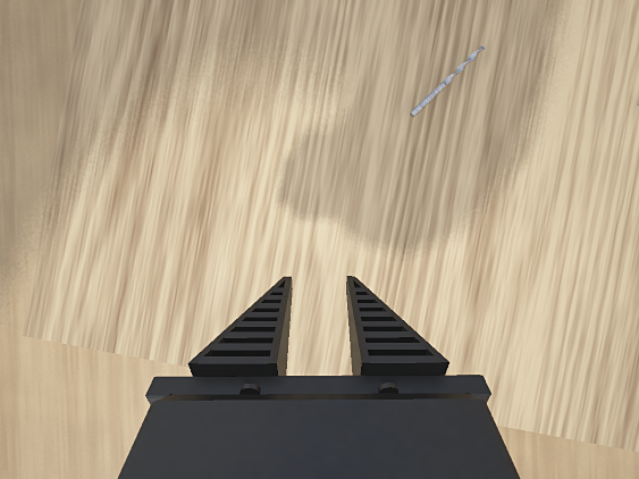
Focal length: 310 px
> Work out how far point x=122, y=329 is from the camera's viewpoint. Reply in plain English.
Measured from the camera, point x=122, y=329 is 163 millimeters away.
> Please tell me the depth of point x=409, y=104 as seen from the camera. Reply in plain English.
From where the picture was taken, point x=409, y=104 is about 158 millimeters away.
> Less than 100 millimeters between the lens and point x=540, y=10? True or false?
false
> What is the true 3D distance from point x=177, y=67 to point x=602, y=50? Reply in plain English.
From point x=177, y=67 to point x=602, y=50 it is 214 millimeters.
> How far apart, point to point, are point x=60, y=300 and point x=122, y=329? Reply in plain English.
The segment joining point x=60, y=300 and point x=122, y=329 has a length of 35 millimeters.
